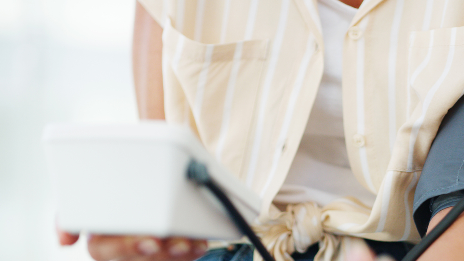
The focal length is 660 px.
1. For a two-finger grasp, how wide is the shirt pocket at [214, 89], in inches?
4.0 inches
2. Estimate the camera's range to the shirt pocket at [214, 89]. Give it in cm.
64.6 centimeters
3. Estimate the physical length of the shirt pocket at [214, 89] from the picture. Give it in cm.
15.7 centimeters
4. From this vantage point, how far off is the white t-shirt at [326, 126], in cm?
67.5 centimeters
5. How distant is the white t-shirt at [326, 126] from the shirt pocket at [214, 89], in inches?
4.7 inches
